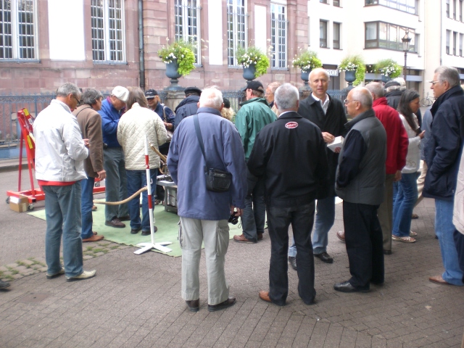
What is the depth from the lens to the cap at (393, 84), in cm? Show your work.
Edge pixels: (384, 86), (400, 84)
Actual size parallel to the image plane: about 20.5 cm
Size in the image = sqrt((400 - 384)^2 + (86 - 84)^2) = 16 px
Focal length: about 510 px
Distance = focal length * actual size / size in the image = 510 * 20.5 / 16 = 653.4 cm
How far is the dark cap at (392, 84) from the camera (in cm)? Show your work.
Edge pixels: (384, 86), (400, 84)
Actual size parallel to the image plane: about 20.5 cm
Size in the image = sqrt((400 - 384)^2 + (86 - 84)^2) = 16 px
Distance = focal length * actual size / size in the image = 510 * 20.5 / 16 = 653.4 cm
